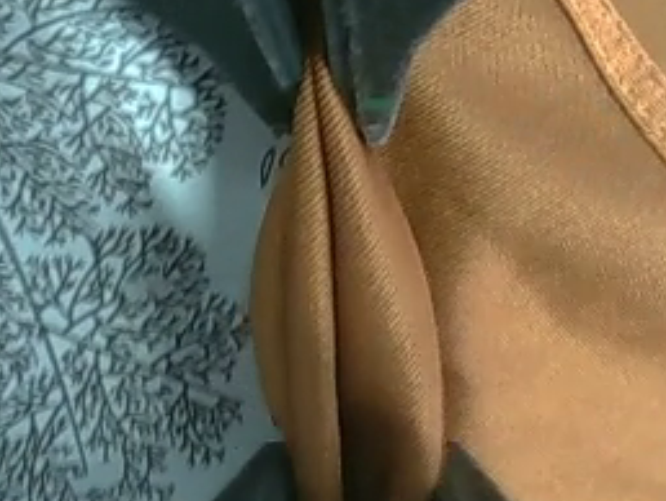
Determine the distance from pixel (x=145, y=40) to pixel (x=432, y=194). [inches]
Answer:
~1.7in
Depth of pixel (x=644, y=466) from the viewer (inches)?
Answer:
~6.9in
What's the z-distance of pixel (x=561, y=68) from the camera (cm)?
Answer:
~14.7cm
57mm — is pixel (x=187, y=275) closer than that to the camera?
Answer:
no
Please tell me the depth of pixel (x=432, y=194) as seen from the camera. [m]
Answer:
~0.143m
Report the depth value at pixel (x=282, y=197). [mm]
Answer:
~130mm
